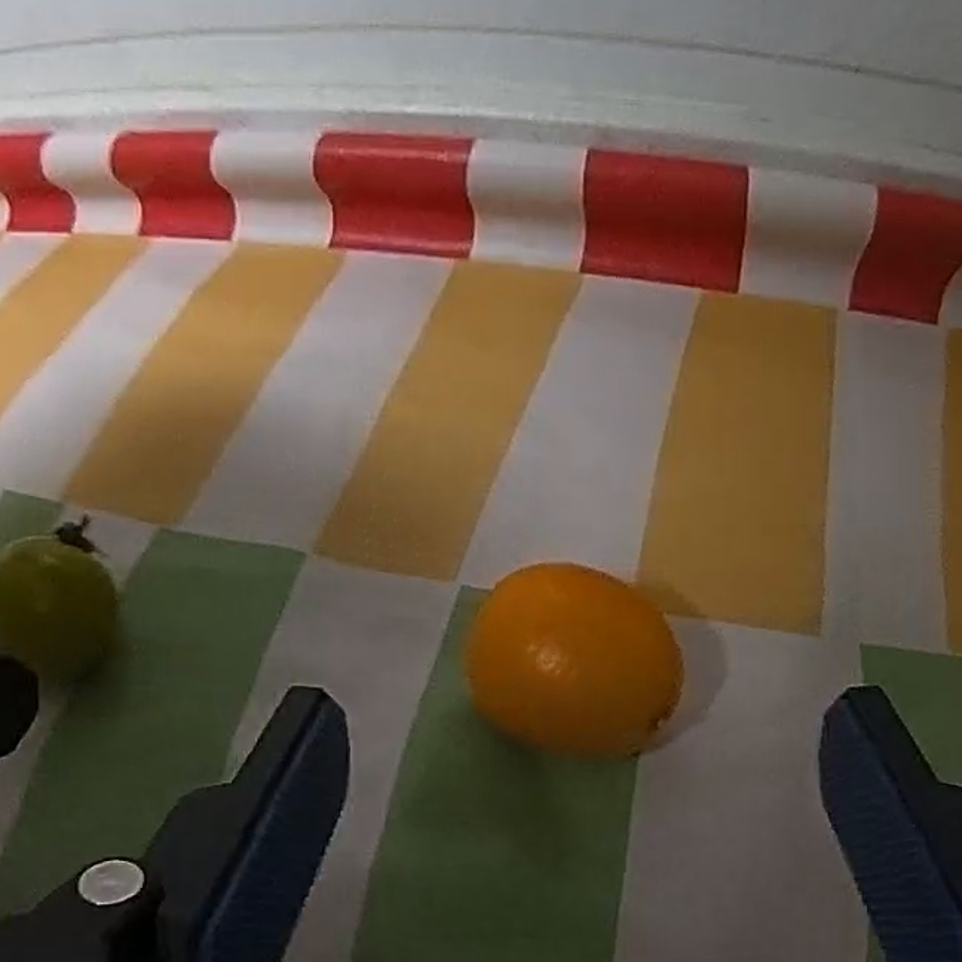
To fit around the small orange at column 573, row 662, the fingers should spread 4 cm.
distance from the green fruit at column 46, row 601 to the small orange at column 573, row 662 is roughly 10 cm
